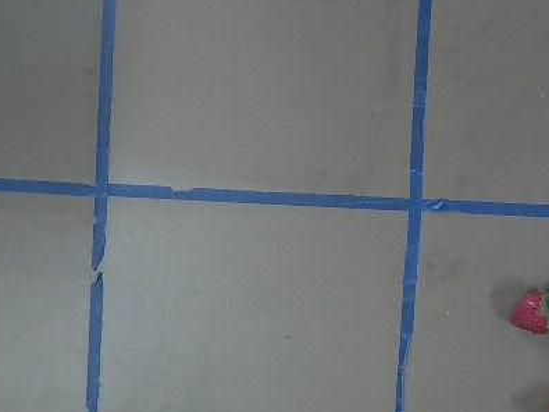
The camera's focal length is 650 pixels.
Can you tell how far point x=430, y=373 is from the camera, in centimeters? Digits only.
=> 49.2
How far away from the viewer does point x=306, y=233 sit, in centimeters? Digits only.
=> 49.7
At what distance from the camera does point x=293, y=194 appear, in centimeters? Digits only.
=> 49.7
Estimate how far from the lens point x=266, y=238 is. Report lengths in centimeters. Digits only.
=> 50.0
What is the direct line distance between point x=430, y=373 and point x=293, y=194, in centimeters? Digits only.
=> 17.5
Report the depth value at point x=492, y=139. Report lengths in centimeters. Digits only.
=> 48.1
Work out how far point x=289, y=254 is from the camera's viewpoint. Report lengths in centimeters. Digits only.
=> 49.9
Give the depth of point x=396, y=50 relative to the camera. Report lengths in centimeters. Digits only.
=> 48.5
